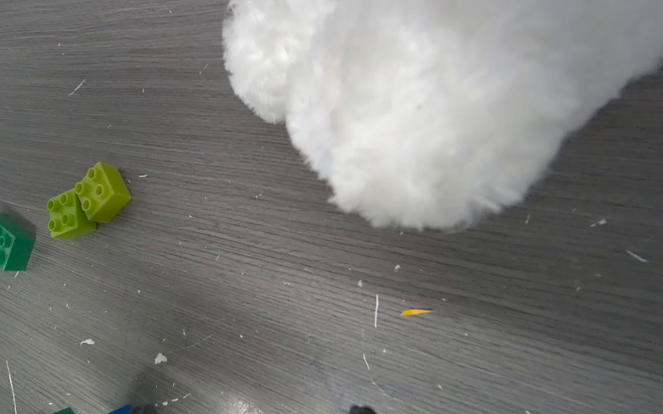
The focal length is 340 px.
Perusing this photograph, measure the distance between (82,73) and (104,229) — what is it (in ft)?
0.474

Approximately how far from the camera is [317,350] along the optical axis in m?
0.200

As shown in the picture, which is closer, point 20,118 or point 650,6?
point 650,6

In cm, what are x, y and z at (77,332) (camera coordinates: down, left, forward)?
(9.8, 21.0, 24.4)

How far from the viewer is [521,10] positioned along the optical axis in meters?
0.071

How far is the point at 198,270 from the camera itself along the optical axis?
0.743 feet

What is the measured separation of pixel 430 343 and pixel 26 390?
0.334 metres

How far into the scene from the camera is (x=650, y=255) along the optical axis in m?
0.178

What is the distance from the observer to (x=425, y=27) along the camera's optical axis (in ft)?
0.223

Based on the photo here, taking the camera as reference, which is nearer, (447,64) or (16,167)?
(447,64)

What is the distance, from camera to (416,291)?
0.638 ft

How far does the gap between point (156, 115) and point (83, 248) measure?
0.123 meters

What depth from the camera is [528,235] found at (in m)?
0.188

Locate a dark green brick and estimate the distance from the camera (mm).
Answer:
(2, 240), 256 mm

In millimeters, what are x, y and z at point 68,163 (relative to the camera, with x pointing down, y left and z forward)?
(-38, 239, 274)

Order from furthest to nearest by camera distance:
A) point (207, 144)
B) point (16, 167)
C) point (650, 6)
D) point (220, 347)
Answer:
point (16, 167)
point (207, 144)
point (220, 347)
point (650, 6)

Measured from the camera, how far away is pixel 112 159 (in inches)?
10.29

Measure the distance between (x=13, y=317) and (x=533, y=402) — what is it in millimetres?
398
